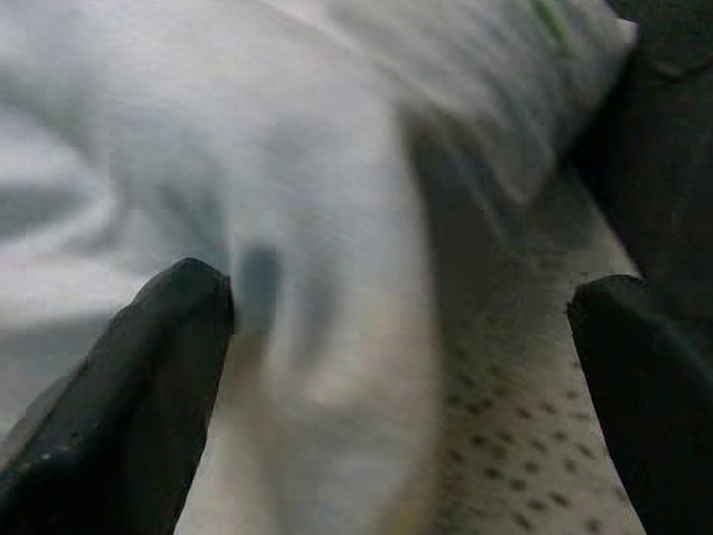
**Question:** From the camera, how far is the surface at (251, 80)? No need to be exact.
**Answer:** The surface at (251, 80) sits about 0.09 metres away.

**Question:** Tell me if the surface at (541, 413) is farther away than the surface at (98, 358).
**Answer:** yes

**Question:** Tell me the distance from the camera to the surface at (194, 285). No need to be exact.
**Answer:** The depth is 0.08 metres.

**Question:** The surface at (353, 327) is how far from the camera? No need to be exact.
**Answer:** 0.09 metres, roughly.

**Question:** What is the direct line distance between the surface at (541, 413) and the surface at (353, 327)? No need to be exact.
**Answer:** ~0.21 metres

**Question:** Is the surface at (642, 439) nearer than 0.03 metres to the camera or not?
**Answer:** no

